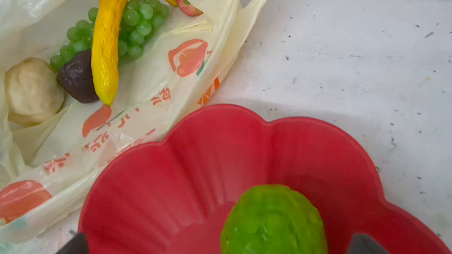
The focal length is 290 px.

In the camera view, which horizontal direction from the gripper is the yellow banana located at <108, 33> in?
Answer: left
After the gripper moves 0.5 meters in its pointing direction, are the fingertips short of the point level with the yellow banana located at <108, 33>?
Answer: no
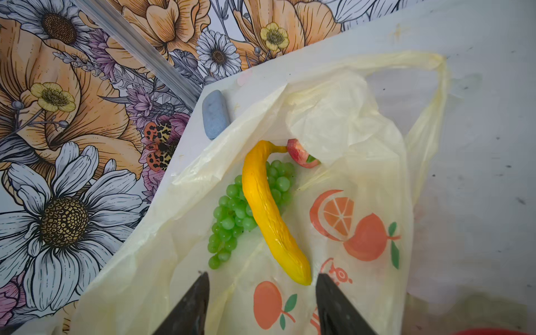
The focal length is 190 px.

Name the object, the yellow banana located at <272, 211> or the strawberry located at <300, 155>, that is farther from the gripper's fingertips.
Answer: the strawberry
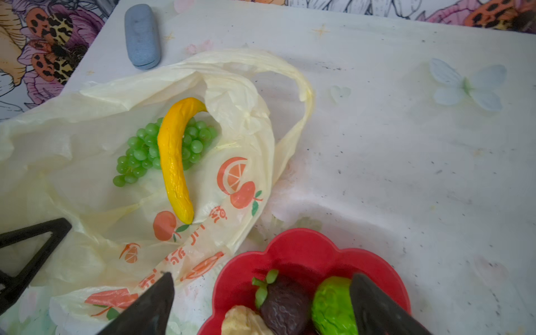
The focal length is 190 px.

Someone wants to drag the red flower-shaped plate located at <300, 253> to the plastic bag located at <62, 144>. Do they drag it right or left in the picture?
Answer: left
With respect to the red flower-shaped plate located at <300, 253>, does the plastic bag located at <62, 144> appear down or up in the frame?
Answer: up
